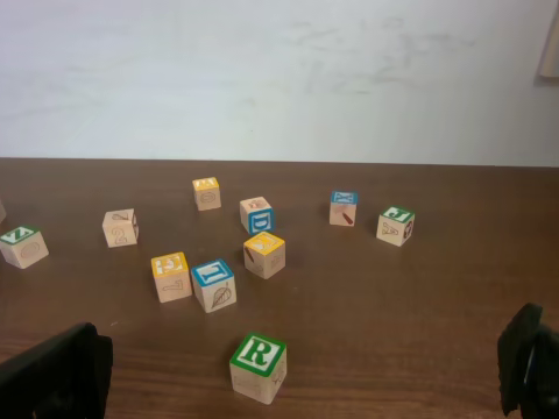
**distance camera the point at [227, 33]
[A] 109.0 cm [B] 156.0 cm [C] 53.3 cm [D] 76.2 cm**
C

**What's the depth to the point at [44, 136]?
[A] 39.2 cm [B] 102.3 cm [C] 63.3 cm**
C

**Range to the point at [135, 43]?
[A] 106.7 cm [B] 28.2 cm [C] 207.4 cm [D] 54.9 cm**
D

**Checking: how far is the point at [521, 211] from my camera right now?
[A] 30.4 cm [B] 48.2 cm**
B

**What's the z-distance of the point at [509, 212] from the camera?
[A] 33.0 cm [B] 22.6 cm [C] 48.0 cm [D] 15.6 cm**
C

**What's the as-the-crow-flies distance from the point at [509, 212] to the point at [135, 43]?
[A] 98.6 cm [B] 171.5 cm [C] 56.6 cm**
C

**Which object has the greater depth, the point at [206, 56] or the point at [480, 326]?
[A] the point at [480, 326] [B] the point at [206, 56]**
B

